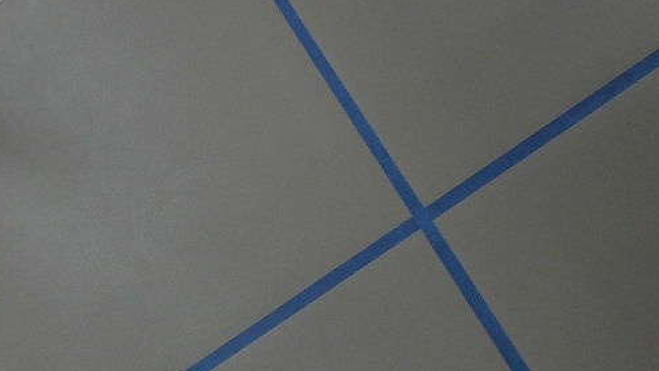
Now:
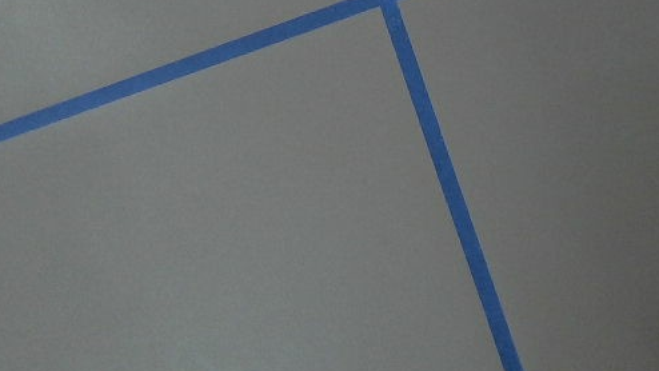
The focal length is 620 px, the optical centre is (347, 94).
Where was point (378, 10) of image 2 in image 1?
[420, 232]
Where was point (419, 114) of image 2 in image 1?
[478, 314]
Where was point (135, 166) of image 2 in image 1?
out of view
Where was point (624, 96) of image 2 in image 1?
[653, 258]
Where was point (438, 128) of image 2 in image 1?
[497, 324]
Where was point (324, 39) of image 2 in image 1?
[383, 266]
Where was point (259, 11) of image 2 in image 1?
[327, 255]
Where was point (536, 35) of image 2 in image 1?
[557, 222]
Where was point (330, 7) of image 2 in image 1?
[381, 239]
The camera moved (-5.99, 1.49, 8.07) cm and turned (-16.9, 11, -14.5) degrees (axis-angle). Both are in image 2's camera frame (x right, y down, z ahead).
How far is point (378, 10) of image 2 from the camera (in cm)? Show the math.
In image 1: (420, 232)
Lens distortion: small
Corrected for the turn = (420, 232) rotated by (16.9, -11, 14.5) degrees = (288, 47)
Shift in x = 288 - 378 = -90 px
Pixels from centre = 288 - 347 = -59 px
Depth = (focal length * move right - pixels from centre * move ahead) / shift = (620 * (-5.99) - (-59) * 8.07) / (-90) = (-3713.8 - (-476.13)) / (-90) = -3237.67 / (-90) = 36.0 cm
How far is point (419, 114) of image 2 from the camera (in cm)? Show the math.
In image 1: (478, 314)
Lens distortion: small
Corrected for the turn = (478, 314) rotated by (16.9, -11, 14.5) degrees = (321, 131)
Shift in x = 321 - 419 = -98 px
Pixels from centre = 321 - 347 = -26 px
Depth = (focal length * move right - pixels from centre * move ahead) / shift = (620 * (-5.99) - (-26) * 8.07) / (-98) = (-3713.8 - (-209.82)) / (-98) = -3503.98 / (-98) = 35.8 cm
